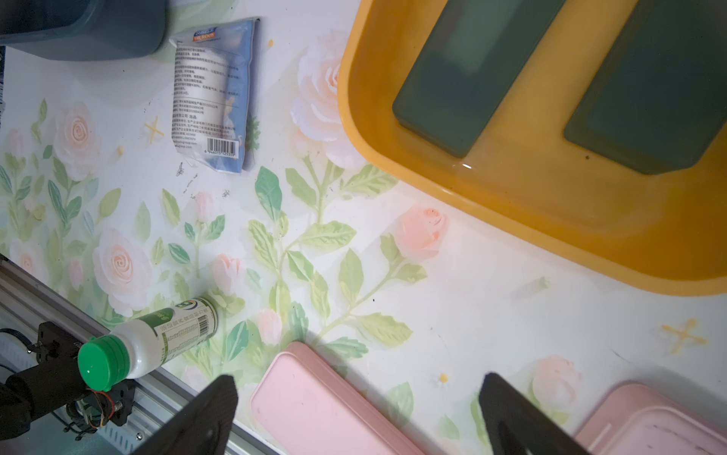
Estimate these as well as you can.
Needed: the hand-frame displacement taking the fingertips to the yellow tray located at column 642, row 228. Measure in centimetres. Travel 20.1 centimetres to the right, 1.3 centimetres up and 10.3 centimetres forward.
Suppose you drive the end effector forward by 5 centimetres. Would you still come up short of the bottle? True or false? true
How far to the left or right of where the gripper is pointing is the bottle (centimetres)? It comes to 19.3 centimetres to the left.
